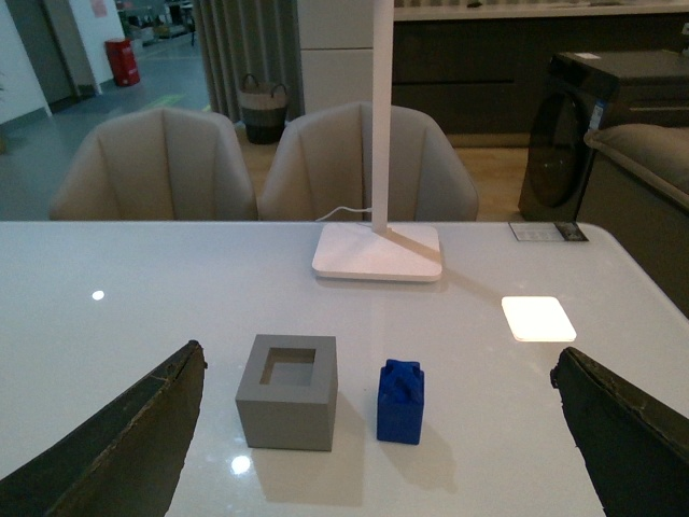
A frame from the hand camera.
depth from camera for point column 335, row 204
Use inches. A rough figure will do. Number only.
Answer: 39
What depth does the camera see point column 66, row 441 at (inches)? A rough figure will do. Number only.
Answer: 3
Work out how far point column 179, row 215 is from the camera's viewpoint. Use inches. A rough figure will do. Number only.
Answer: 40
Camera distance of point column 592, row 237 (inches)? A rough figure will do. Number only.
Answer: 32
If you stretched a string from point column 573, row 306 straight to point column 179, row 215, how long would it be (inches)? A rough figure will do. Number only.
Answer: 34
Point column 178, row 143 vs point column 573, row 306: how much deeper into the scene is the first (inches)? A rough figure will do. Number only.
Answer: 13
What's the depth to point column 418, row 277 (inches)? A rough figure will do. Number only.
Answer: 27
